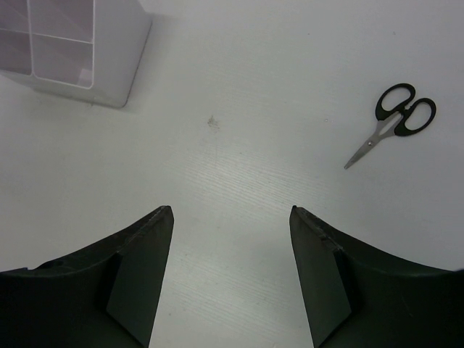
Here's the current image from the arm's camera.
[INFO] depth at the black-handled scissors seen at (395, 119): 32 centimeters
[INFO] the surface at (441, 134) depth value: 31 centimeters
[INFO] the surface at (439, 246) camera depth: 29 centimeters
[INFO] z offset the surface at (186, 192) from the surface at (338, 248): 28 centimeters
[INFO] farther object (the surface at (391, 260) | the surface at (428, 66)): The surface at (428, 66)
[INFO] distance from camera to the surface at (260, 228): 34 centimeters
